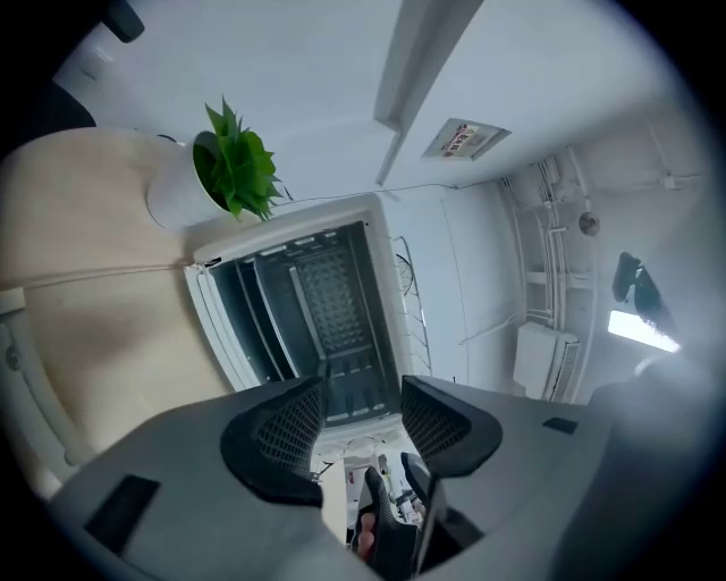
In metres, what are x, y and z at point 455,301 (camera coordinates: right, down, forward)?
(1.021, 0.142, 1.779)

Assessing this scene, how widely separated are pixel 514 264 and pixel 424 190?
4.991 feet

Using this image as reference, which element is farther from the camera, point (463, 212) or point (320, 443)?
point (463, 212)

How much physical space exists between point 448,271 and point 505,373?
1.90 meters

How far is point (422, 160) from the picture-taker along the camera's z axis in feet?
3.65

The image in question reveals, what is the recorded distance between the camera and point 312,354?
0.43 metres

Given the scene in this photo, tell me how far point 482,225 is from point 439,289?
0.98 m

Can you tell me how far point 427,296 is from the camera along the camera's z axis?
173.0cm

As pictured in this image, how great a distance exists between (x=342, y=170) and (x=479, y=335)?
2.29m

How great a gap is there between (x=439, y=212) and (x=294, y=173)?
145.3 centimetres

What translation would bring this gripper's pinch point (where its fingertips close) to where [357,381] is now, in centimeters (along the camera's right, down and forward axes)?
(-2.3, 17.0, 26.8)

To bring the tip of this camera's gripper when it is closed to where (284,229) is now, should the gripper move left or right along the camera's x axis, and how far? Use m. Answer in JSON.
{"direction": "left", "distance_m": 0.101}

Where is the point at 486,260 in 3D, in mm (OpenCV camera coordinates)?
(1452, -337, 1774)

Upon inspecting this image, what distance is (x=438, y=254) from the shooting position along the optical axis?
5.601 feet

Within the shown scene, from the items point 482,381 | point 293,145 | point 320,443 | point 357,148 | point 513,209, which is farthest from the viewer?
point 482,381

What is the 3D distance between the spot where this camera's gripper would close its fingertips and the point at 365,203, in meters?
0.17

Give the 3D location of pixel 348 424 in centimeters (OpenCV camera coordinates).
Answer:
(-2.8, 24.7, 26.0)

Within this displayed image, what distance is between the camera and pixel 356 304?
480 millimetres

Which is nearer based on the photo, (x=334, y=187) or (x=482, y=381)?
(x=334, y=187)

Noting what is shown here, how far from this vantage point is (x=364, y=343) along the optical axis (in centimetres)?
49.8

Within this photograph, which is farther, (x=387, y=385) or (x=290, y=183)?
(x=290, y=183)

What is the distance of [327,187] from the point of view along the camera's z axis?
135.3 cm

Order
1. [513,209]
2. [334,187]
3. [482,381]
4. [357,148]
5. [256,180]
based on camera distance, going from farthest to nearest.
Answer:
[482,381] > [513,209] > [334,187] > [357,148] > [256,180]

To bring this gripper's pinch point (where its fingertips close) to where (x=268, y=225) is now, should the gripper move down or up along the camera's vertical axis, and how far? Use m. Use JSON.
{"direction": "up", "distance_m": 0.127}

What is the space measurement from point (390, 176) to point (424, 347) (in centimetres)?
173.7

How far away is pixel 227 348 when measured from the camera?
0.19 metres

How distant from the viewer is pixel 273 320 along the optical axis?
9.11 inches
